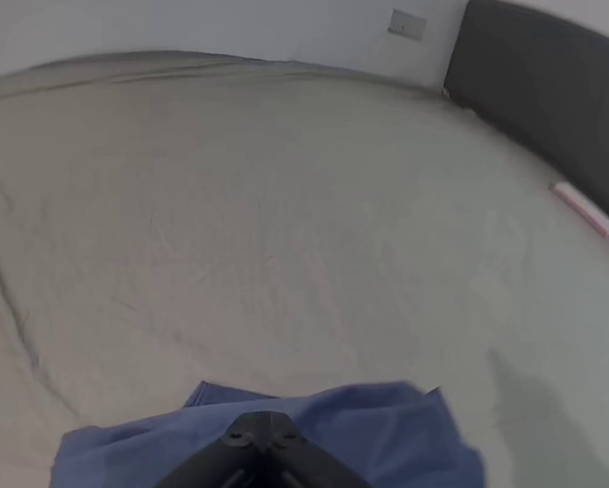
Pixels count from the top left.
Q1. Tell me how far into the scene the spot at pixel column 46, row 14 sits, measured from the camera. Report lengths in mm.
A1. Around 754 mm

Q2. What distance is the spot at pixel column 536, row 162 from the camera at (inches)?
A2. Around 36.1 in

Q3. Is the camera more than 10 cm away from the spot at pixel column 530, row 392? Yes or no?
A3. Yes

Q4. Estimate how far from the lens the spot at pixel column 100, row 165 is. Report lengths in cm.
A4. Around 41.6 cm

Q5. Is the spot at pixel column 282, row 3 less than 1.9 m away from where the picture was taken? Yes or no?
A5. Yes

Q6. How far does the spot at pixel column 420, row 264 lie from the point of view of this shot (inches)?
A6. Around 14.9 in

